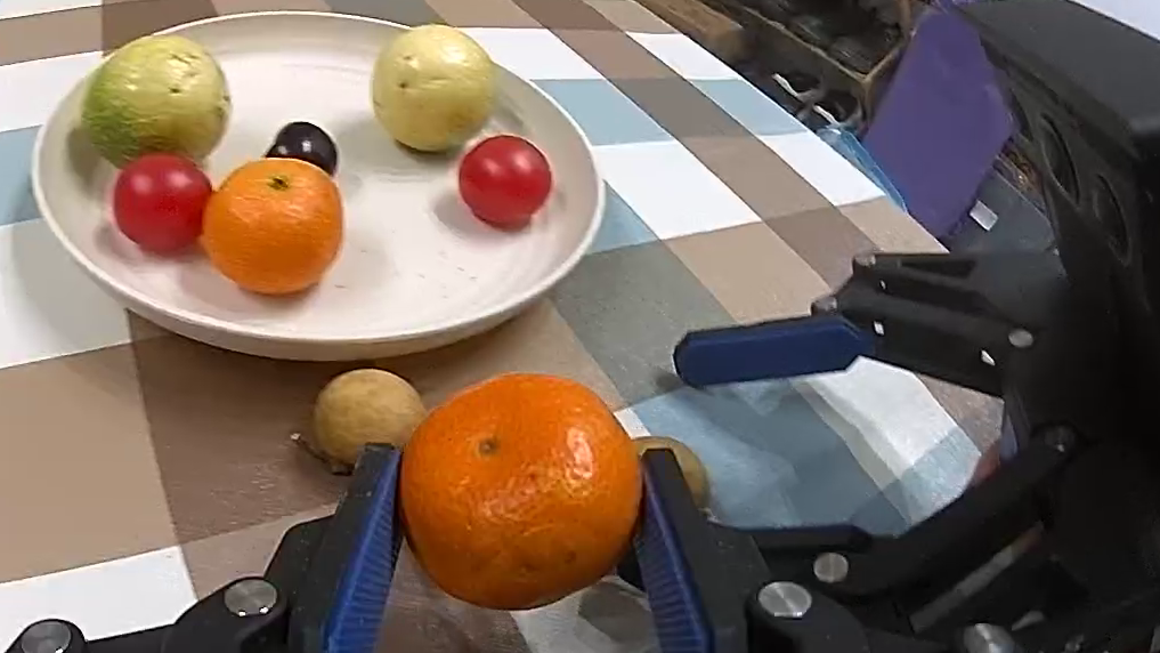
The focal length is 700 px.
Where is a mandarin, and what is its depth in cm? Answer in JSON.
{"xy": [521, 475], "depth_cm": 10.3}
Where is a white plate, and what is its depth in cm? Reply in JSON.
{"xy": [420, 274], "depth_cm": 22.2}
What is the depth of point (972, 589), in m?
0.10
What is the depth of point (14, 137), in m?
0.23
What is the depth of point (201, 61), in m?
0.20
